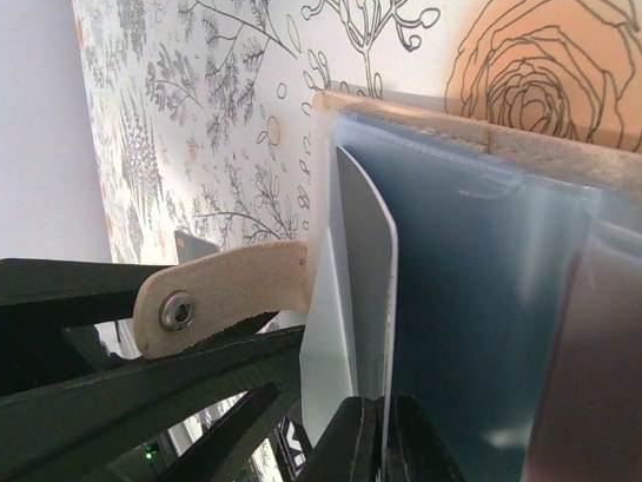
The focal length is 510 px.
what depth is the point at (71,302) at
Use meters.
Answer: Around 0.138 m.
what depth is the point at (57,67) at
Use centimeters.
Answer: Roughly 59.3 cm from the viewpoint.
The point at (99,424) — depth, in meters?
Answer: I'd estimate 0.106 m.
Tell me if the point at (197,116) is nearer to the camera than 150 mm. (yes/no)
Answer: No.
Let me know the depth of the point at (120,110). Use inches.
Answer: Roughly 15.7 in.
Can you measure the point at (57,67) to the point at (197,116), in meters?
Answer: 0.462 m
